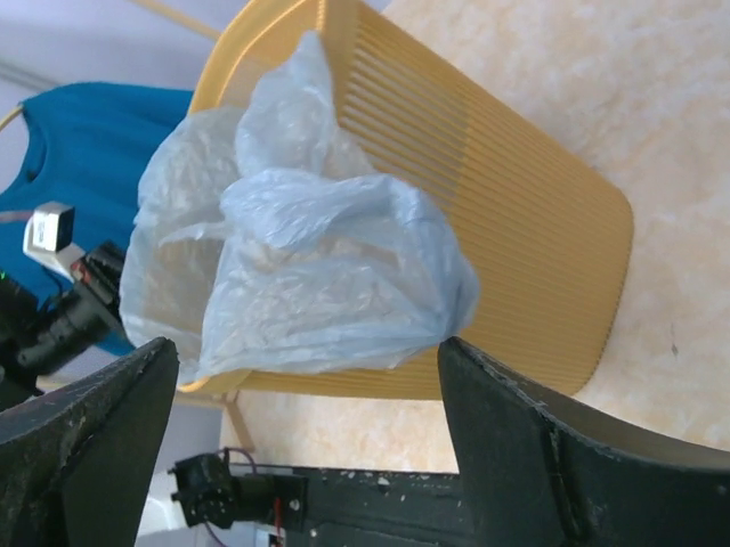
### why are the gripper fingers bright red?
They aren't red, they're black.

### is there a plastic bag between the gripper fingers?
Yes, a thin translucent one.

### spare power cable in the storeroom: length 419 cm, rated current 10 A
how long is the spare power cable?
The spare power cable is 419 cm long.

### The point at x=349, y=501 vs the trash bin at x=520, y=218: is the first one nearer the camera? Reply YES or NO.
NO

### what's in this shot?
A wrist-camera view of two black gripper fingers by a crumpled translucent plastic bag and a ribbed yellow bin, with blue fabric and black robot hardware at the left.

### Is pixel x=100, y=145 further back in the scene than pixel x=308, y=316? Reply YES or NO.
YES

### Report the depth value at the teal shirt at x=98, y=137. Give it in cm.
69.9

